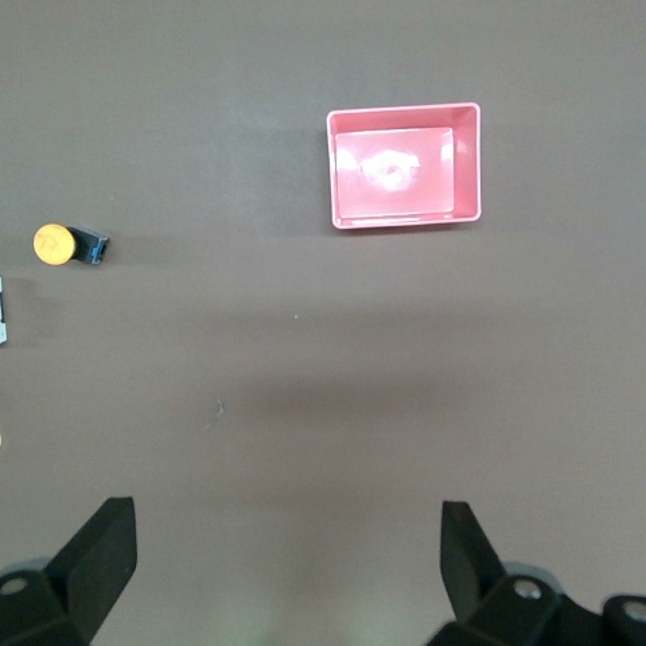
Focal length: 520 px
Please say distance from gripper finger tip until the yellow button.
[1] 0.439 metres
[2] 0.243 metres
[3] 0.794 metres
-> 1
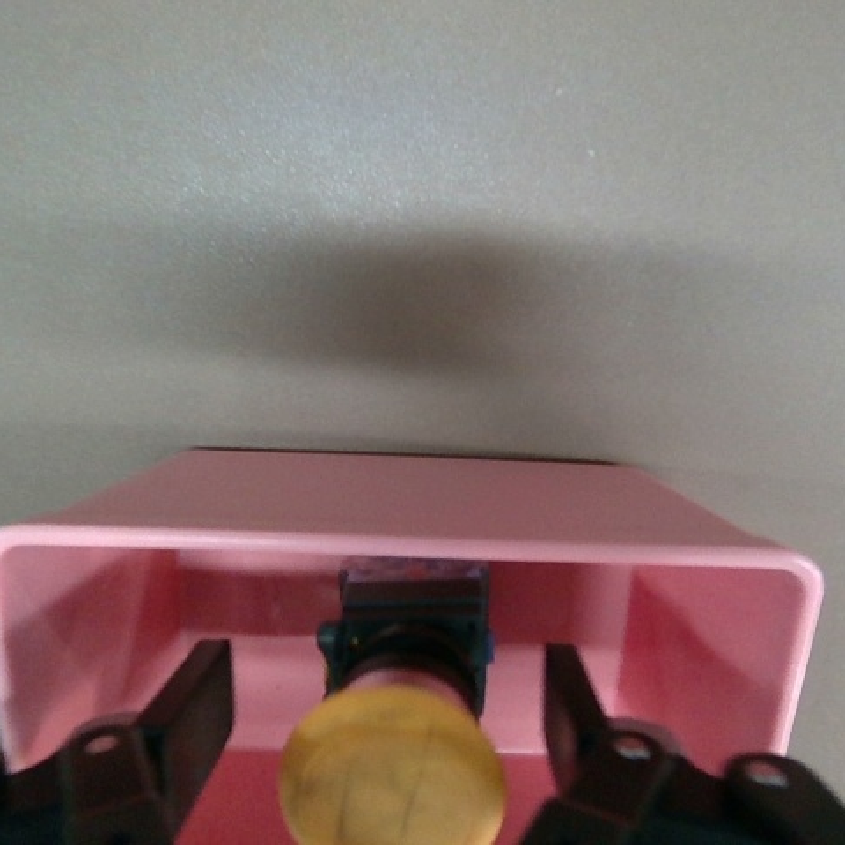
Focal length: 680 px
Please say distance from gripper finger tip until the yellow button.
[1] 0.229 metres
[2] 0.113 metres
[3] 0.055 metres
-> 3
